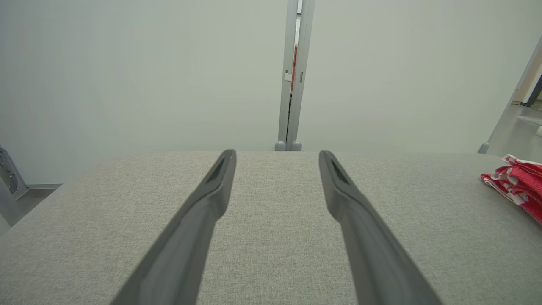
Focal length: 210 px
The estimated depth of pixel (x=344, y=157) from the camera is 47.0 centimeters.
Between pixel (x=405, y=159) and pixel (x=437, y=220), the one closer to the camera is pixel (x=437, y=220).
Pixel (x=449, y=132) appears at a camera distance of 88.4 centimeters.
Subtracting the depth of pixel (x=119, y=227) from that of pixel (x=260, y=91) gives 45.3 centimeters.
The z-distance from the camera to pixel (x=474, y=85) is 79.6 centimeters.
